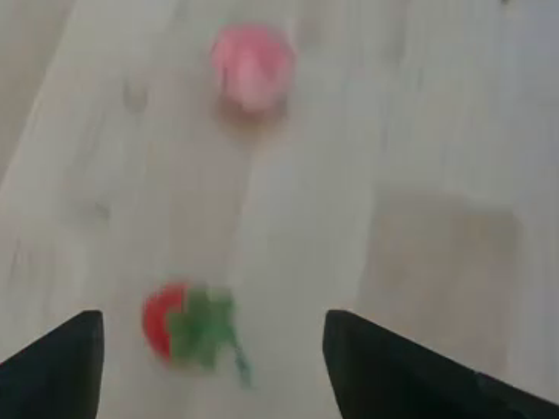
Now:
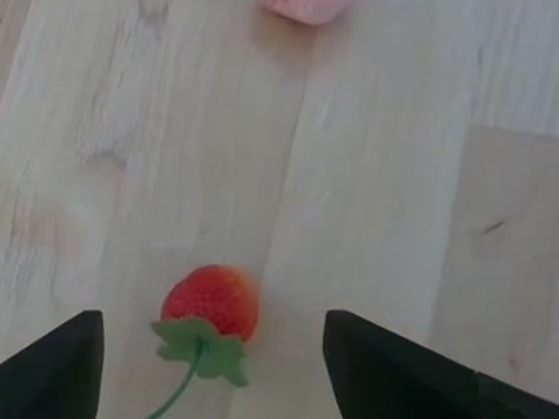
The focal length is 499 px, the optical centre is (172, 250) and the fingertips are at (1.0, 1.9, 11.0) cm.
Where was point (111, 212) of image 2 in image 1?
[96, 248]
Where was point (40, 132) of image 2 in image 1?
[42, 184]
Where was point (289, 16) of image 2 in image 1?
[239, 103]
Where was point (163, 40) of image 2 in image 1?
[143, 118]
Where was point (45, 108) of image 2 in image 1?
[46, 165]
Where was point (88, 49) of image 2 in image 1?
[83, 122]
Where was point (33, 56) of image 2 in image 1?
[39, 125]
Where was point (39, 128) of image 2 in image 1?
[41, 180]
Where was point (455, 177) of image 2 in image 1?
[366, 224]
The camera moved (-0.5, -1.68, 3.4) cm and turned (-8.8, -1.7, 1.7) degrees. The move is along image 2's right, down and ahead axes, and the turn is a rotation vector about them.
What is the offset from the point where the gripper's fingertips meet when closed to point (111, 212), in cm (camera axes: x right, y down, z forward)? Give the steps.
Match in image 1: (96, 248)
Lens distortion: small
Without the rotation = (96, 248) rotated by (8.8, 1.7, -1.7) degrees = (109, 173)
Disparity in y = 173 - 212 = -39 px
Pixels from centre = 173 - 250 = -77 px
Depth = (focal length * move down - pixels from centre * move ahead) / disparity = (499 * (-1.68) - (-77) * 3.4) / (-39) = (-838.32 - (-261.8)) / (-39) = -576.52 / (-39) = 14.8 cm
Right of the camera = (x - centre x) * depth / focal length = (111 - 172) * 14.8 / 499 = -1.8 cm
Down from the camera = (y - centre y) * depth / focal length = (212 - 250) * 14.8 / 499 = -1.1 cm
Offset = (right, down, depth) - fingertips = (-1.8, -1.1, 14.8) - (1.0, 1.9, 11.0) = (-2.8, -3.0, 3.8) cm
Between the fingers? no
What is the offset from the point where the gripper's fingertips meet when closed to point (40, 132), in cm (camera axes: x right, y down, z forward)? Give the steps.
Match in image 1: (42, 184)
Lens distortion: small
Without the rotation = (42, 184) rotated by (8.8, 1.7, -1.7) degrees = (51, 108)
Disparity in y = 108 - 132 = -24 px
Pixels from centre = 108 - 250 = -142 px
Depth = (focal length * move down - pixels from centre * move ahead) / disparity = (499 * (-1.68) - (-142) * 3.4) / (-24) = (-838.32 - (-482.8)) / (-24) = -355.52 / (-24) = 14.8 cm
Right of the camera = (x - centre x) * depth / focal length = (40 - 172) * 14.8 / 499 = -3.9 cm
Down from the camera = (y - centre y) * depth / focal length = (132 - 250) * 14.8 / 499 = -3.5 cm
Offset = (right, down, depth) - fingertips = (-3.9, -3.5, 14.8) - (1.0, 1.9, 11.0) = (-4.9, -5.4, 3.8) cm
Between the fingers? no
